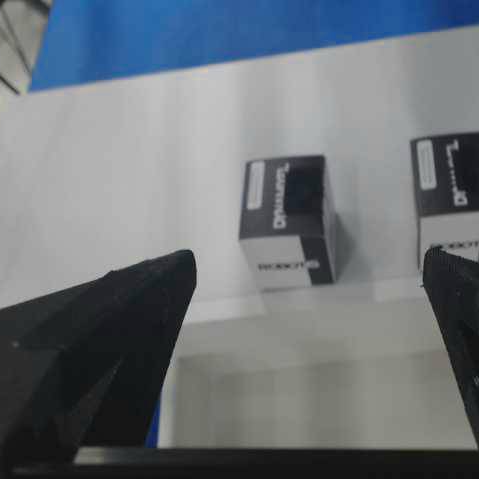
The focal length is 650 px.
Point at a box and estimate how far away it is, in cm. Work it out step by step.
Position in the image: (287, 222)
Opposite edges: (281, 158), (292, 286)
Size in pixels = sqrt((292 - 281)**2 + (286 - 158)**2) = 128 px
Actual size ~ 7.5 cm
Distance from the camera = focal length * actual size / size in pixels = 650 * 7.5 / 128 = 38.1 cm
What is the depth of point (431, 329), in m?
0.410
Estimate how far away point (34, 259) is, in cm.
43.9
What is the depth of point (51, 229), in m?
0.452
